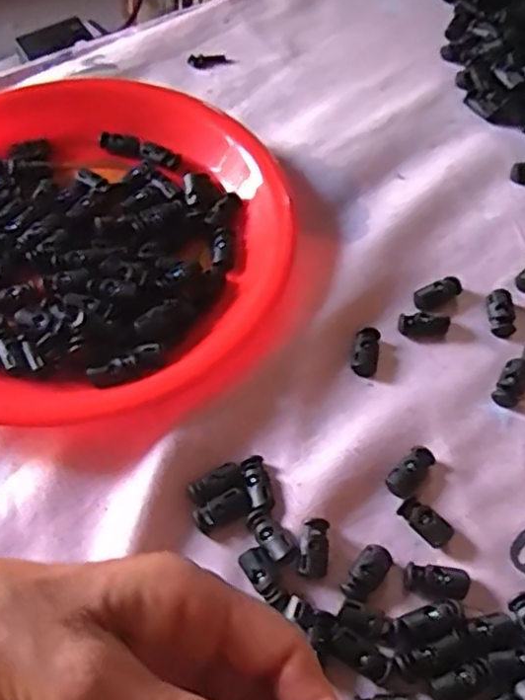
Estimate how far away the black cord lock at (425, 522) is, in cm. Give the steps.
Opposite edges: (402, 502), (449, 542)
True size: about 3.0 cm
Apparent size = sqrt((449 - 402)^2 + (542 - 502)^2) = 62 px
Focal length: about 650 px
Depth = focal length * true size / apparent size = 650 * 3.0 / 62 = 31.5 cm
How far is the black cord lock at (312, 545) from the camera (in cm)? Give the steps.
Opposite edges: (318, 518), (310, 580)
True size: about 2.9 cm
Apparent size = sqrt((318 - 310)^2 + (580 - 518)^2) = 63 px
Depth = focal length * true size / apparent size = 650 * 2.9 / 63 = 29.9 cm
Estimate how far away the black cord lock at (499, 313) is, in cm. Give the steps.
Opposite edges: (497, 289), (505, 339)
True size: about 2.9 cm
Apparent size = sqrt((505 - 497)^2 + (339 - 289)^2) = 51 px
Depth = focal length * true size / apparent size = 650 * 2.9 / 51 = 37.0 cm
